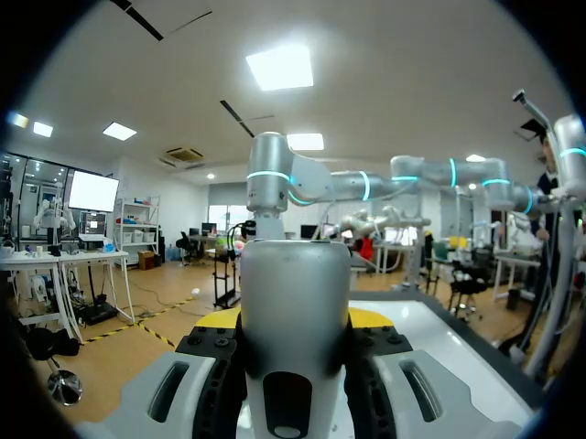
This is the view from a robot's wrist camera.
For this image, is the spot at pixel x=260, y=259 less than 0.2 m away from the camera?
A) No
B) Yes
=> B
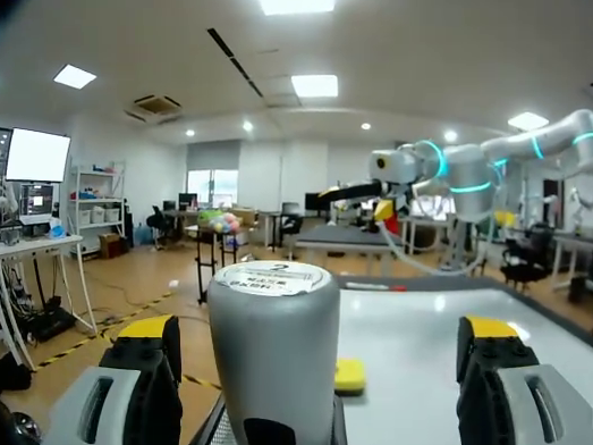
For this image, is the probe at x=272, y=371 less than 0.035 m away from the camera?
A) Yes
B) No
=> B
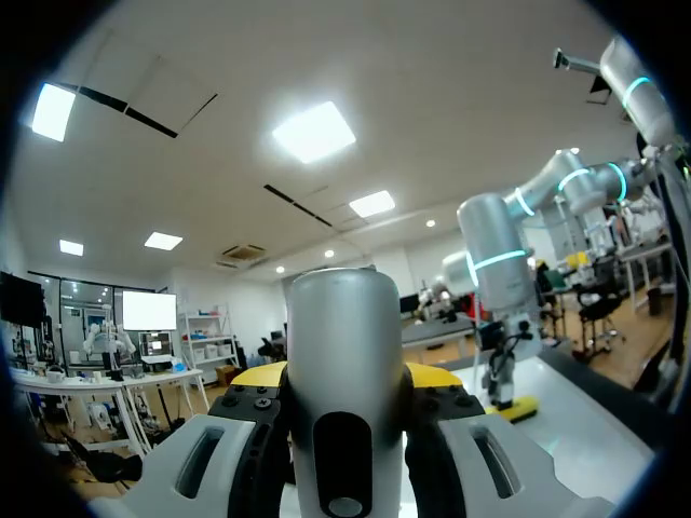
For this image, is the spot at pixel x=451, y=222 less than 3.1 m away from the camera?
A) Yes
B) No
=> B
